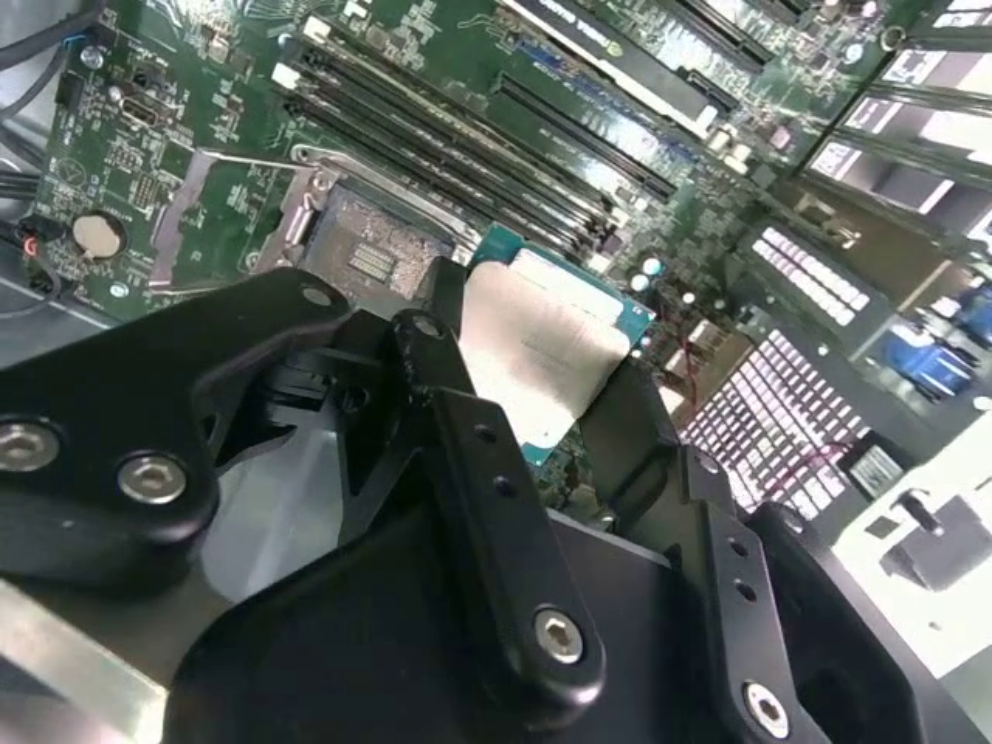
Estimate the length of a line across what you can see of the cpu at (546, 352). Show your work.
Real span ≈ 4.2 cm
Edges: (463, 288), (597, 392)
Span in pixels = sqrt((597 - 463)^2 + (392 - 288)^2) = 170 px
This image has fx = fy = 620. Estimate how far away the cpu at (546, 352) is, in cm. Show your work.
Depth = focal length * real span / span in pixels = 620 * 4.2 / 170 = 15.3 cm
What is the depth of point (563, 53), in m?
0.186
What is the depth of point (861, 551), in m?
0.177
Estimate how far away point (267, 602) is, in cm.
6.1
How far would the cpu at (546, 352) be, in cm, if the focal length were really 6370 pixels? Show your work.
Depth = focal length * real span / span in pixels = 6370 * 4.2 / 170 = 157.4 cm
